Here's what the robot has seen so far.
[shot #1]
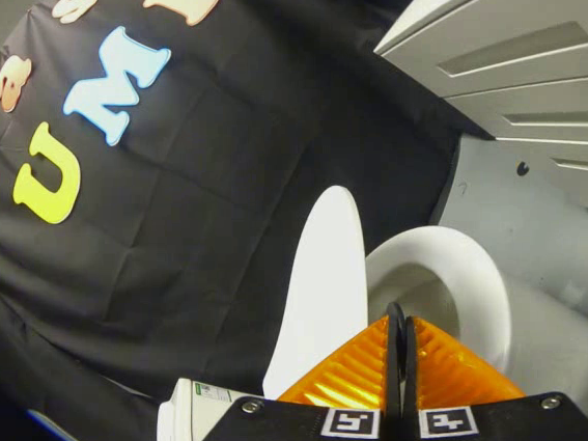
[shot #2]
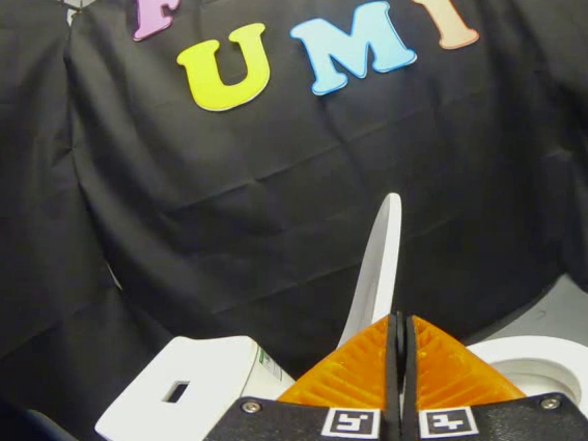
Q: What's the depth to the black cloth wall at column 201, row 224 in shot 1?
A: 40.5 inches
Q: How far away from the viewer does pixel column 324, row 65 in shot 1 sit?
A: 40.8 inches
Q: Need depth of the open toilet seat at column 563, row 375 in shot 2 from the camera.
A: 12.7 inches
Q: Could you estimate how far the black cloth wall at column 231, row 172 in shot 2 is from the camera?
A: 41.4 inches
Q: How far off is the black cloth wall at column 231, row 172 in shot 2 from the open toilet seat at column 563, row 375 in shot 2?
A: 39.8 inches
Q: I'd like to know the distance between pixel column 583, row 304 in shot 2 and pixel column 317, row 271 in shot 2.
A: 38.9 inches
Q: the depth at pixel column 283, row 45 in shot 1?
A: 39.6 inches
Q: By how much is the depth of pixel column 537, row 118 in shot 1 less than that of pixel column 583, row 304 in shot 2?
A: 22.8 inches
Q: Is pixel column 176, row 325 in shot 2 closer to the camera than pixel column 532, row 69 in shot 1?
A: no
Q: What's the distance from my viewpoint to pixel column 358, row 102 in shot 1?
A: 42.1 inches
